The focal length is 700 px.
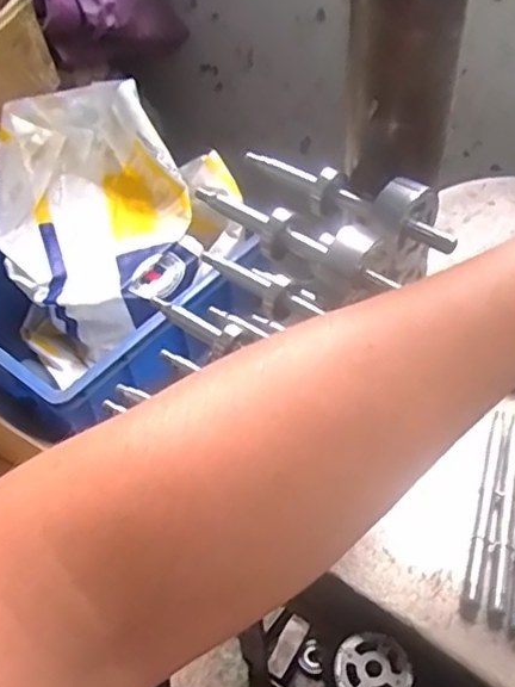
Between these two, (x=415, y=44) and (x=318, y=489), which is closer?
(x=318, y=489)

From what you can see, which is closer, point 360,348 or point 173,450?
point 173,450

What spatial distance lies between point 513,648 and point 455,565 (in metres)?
0.06

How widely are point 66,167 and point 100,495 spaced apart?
87.0 centimetres

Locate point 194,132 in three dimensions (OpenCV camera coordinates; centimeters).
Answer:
(-12.1, -41.0, 139.7)

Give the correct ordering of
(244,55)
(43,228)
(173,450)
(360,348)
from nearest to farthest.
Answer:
1. (173,450)
2. (360,348)
3. (43,228)
4. (244,55)

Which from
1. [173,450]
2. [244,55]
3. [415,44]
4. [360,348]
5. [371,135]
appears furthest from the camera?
[244,55]

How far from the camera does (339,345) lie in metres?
0.27

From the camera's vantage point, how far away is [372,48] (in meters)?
0.39

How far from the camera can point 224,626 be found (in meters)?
0.25

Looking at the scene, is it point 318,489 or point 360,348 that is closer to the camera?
point 318,489

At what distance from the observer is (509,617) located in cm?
44.3

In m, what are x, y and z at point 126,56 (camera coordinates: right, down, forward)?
(-0.218, -0.479, 1.207)

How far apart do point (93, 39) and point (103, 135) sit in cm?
18.0

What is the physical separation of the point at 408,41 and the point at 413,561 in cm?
33.3

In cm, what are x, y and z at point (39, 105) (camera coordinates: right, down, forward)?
(-28.6, -31.2, 95.2)

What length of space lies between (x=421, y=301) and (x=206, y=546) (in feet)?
0.43

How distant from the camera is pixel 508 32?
37.78 inches

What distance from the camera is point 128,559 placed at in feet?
0.70

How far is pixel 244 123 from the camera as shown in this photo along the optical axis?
136.9cm

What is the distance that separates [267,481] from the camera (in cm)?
23.0

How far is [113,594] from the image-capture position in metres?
0.21

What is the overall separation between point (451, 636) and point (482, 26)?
2.705ft
